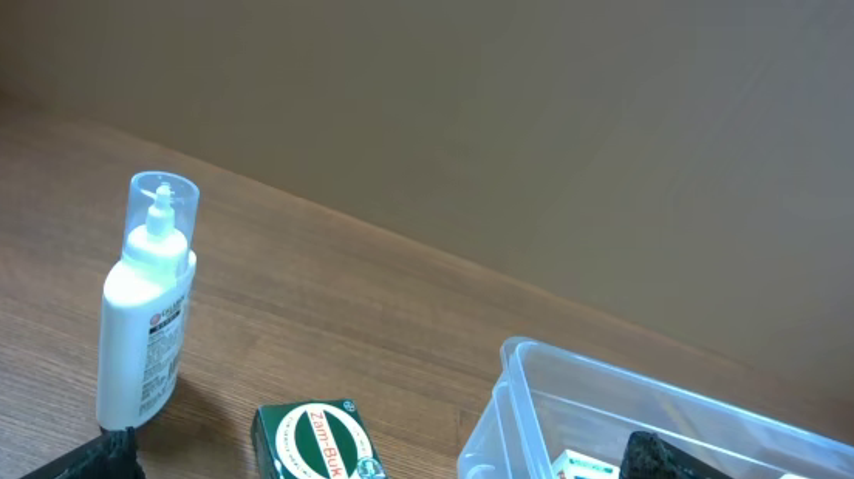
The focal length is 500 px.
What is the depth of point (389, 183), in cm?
60.2
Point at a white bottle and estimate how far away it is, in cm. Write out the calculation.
Pixel: (150, 278)
Endpoints: (104, 295), (188, 309)
Size in the image = sqrt((188 - 104)^2 + (309 - 295)^2) = 85 px
Physical size: about 4.2 cm
Distance from the camera = focal length * physical size / size in the image = 500 * 4.2 / 85 = 24.7 cm
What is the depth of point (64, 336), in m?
0.314
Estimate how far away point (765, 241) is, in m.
0.583
